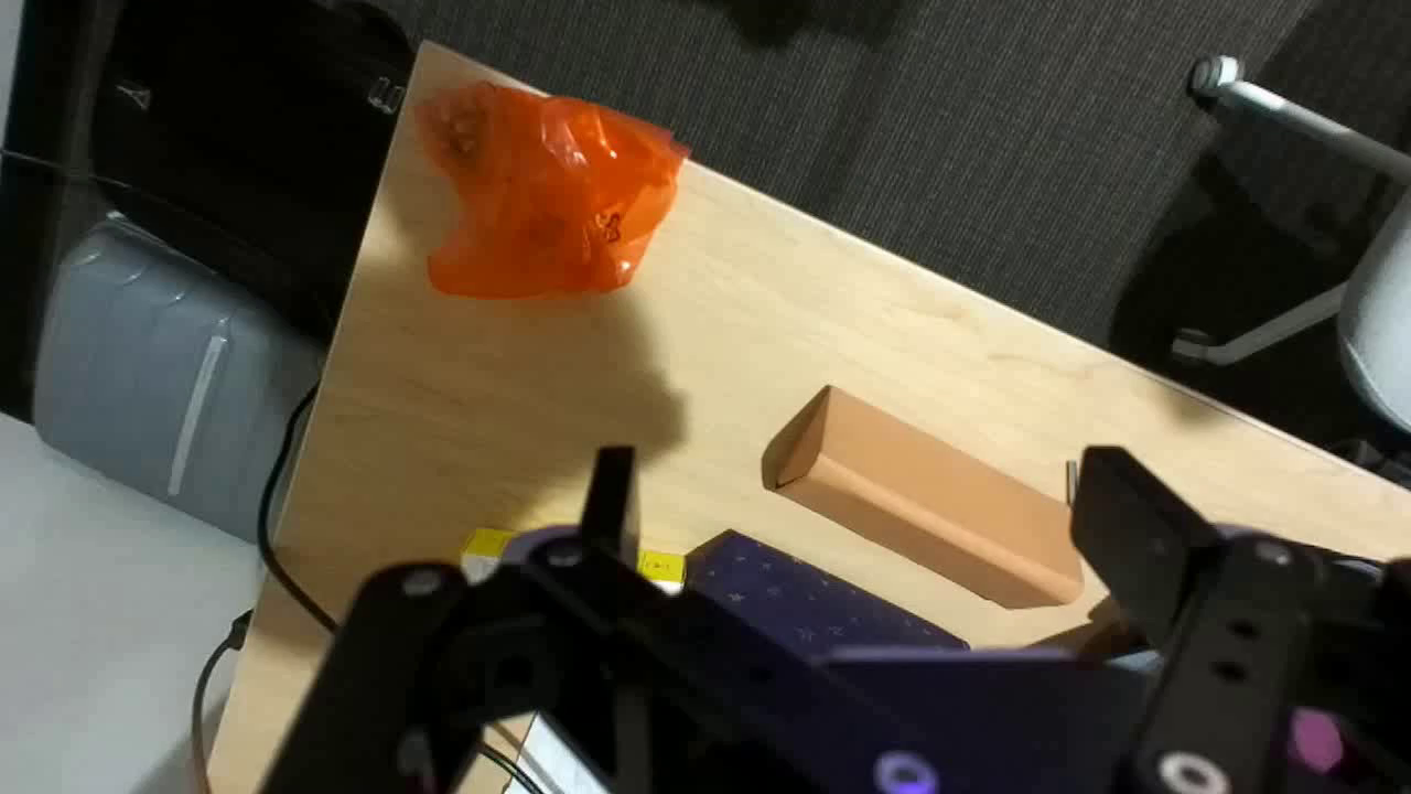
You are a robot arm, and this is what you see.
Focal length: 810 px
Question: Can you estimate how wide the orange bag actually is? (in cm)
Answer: 11

